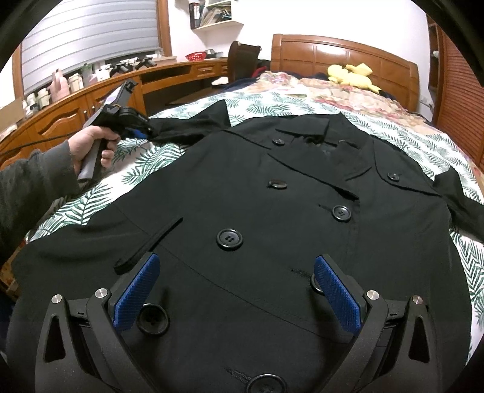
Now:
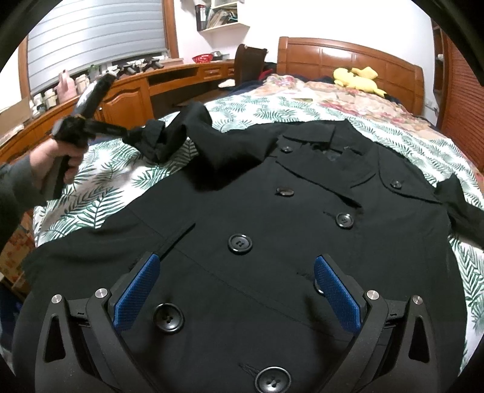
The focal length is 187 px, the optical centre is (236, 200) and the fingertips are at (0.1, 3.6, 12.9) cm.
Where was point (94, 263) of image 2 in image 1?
[79, 261]
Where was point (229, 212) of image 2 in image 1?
[218, 206]
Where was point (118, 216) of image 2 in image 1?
[104, 213]
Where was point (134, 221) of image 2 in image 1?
[119, 218]
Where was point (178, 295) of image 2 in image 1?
[163, 295]
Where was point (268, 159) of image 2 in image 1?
[260, 152]
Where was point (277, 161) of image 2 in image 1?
[269, 154]
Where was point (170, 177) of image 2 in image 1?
[158, 172]
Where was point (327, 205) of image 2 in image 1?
[322, 198]
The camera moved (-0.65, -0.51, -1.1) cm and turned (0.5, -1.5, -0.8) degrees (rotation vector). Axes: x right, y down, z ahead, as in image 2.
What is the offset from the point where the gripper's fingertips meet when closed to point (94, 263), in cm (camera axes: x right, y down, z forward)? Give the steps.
Match in image 1: (79, 261)
Lens distortion: too large to triangulate
Depth: about 14.0 cm
Right of the camera: about -14.3 cm
Down from the camera: about 6.3 cm
Offset = (right, down, depth) - fingertips = (-14.3, 6.3, 14.0) - (0.1, 3.6, 12.9) = (-14.4, 2.7, 1.1) cm
Between the fingers? no
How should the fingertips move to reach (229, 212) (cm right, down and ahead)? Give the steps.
Match in image 1: (218, 206)
Lens distortion: small
Corrected for the turn = (218, 206) rotated by (-0.5, 1.5, 0.8) degrees = (223, 207)
Shift in x = 223 - 229 = -6 px, too small to triangulate
Depth: about 21.9 cm
Right of the camera = (x - centre x) * depth / focal length = (229 - 236) * 21.9 / 187 = -0.8 cm
Down from the camera = (y - centre y) * depth / focal length = (212 - 200) * 21.9 / 187 = 1.4 cm
Offset = (right, down, depth) - fingertips = (-0.8, 1.4, 21.9) - (0.1, 3.6, 12.9) = (-0.9, -2.2, 9.0) cm
Between the fingers? no
